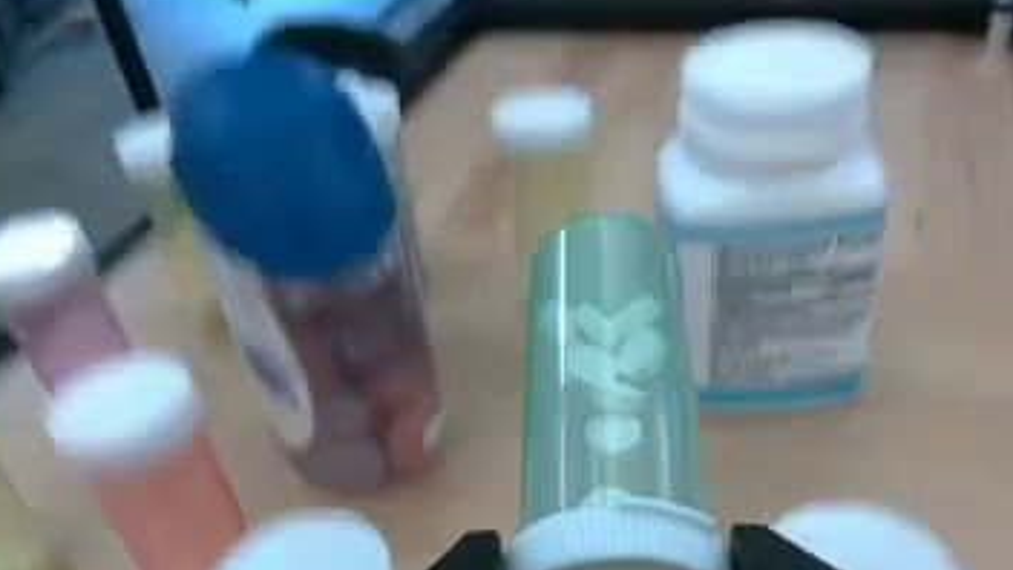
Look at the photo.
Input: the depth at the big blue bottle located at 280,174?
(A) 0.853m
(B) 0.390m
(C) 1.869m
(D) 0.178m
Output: (D)
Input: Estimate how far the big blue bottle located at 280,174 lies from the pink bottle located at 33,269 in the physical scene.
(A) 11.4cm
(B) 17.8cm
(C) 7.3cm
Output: (C)
